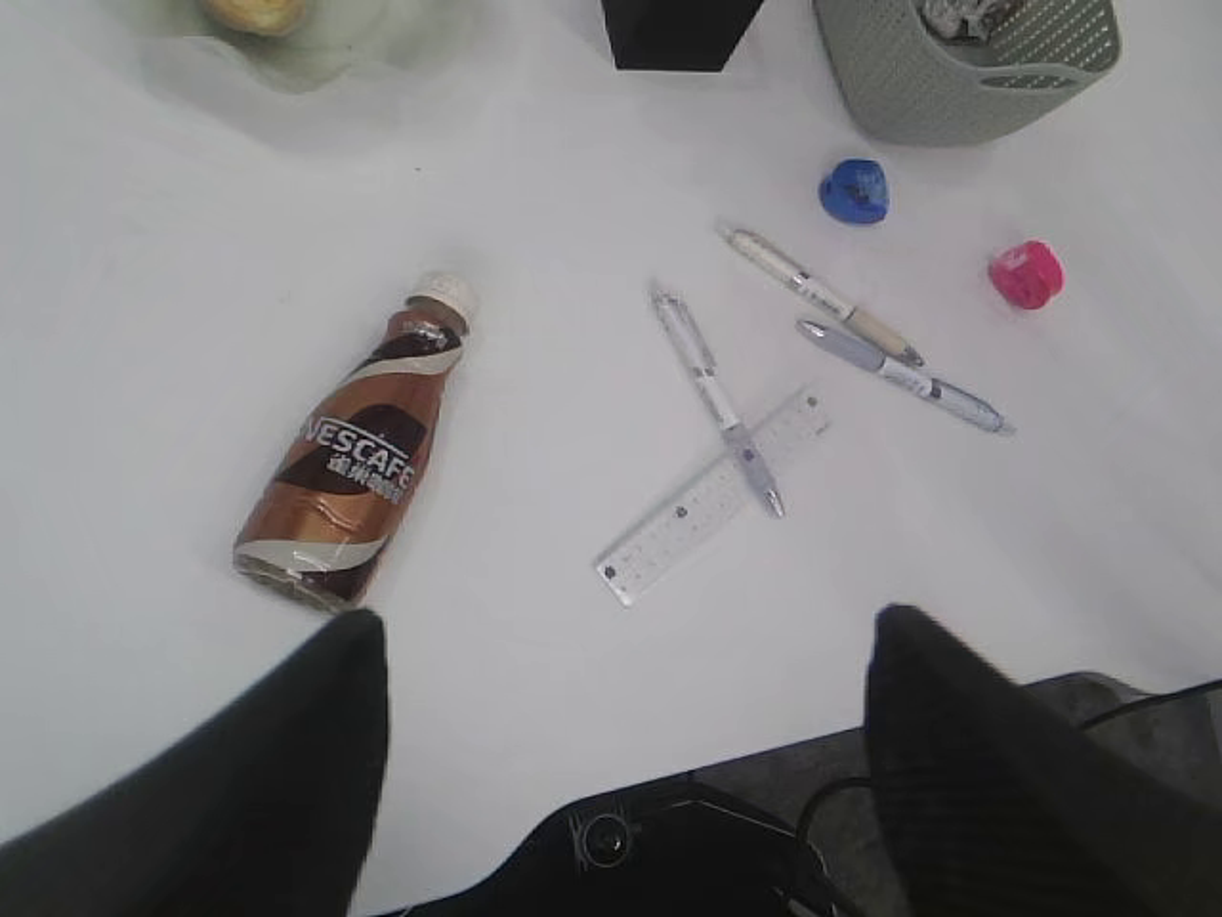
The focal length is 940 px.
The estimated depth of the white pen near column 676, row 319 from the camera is 52cm.
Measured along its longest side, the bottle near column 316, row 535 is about 17cm.
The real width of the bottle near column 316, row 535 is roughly 5cm.
